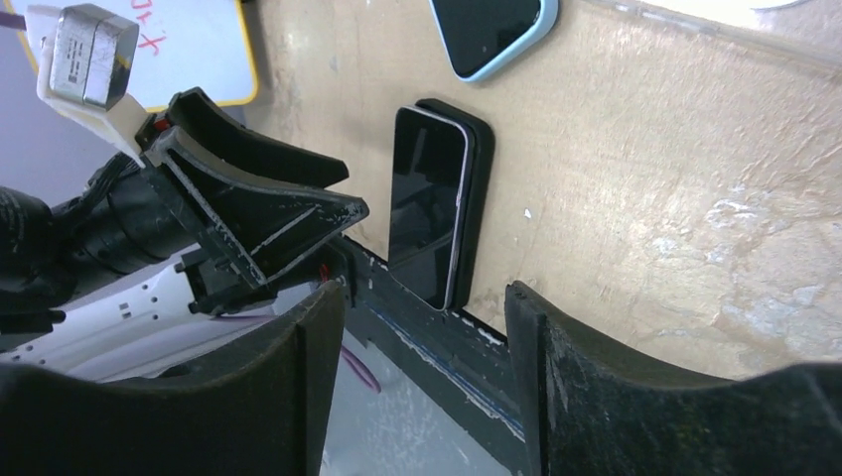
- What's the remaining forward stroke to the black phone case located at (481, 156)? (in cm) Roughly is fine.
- 13 cm
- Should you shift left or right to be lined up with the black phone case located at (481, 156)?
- Right
